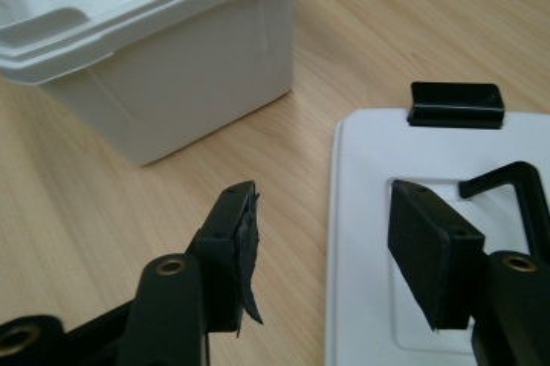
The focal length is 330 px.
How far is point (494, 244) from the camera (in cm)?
21.5
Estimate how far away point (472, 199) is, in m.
0.228
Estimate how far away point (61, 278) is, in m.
0.242
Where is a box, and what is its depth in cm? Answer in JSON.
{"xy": [179, 84], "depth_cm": 22.0}
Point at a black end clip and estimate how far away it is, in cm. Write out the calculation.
Position in the image: (456, 104)
Edge pixels: (413, 103), (503, 107)
Apparent size = √((503 − 413)² + (107 − 103)²) = 90 px
Real size ≈ 6.4 cm
Distance from the camera = focal length × real size ÷ apparent size = 330 × 6.4 ÷ 90 = 23.5 cm
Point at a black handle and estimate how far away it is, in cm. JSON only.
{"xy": [515, 183], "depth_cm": 19.4}
